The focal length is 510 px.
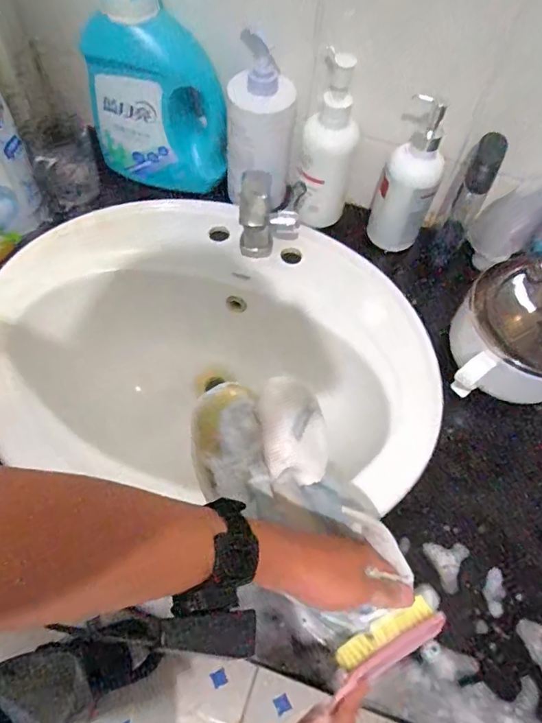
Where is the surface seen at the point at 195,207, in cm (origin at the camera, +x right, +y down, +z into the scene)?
(-10.3, -20.9, 69.5)

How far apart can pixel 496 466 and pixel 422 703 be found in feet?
0.802

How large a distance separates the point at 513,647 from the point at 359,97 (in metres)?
0.620

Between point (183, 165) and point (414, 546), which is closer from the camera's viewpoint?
point (414, 546)

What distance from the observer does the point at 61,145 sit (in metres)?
0.633

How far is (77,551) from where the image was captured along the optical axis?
0.958ft

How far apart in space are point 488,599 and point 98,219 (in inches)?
25.07

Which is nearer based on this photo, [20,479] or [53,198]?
[20,479]

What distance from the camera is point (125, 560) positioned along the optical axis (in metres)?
0.306

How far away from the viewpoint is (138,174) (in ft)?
2.343

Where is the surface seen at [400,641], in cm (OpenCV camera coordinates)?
(10.3, 22.4, 40.9)

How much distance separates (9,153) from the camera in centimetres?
60.2

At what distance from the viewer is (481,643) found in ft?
1.587

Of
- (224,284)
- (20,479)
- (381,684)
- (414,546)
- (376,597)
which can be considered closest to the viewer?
(20,479)

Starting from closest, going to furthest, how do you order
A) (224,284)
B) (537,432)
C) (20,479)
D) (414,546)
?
(20,479) < (414,546) < (537,432) < (224,284)

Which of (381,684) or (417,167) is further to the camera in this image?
(417,167)

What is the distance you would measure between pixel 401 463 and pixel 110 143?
55.4 cm

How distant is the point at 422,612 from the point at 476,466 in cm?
19.2

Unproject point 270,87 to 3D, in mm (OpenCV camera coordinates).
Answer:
(0, -307, 575)

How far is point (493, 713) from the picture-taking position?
1.502 ft

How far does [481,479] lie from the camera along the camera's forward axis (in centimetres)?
55.4

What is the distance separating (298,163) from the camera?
2.168ft

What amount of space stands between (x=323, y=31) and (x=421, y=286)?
32.6 cm
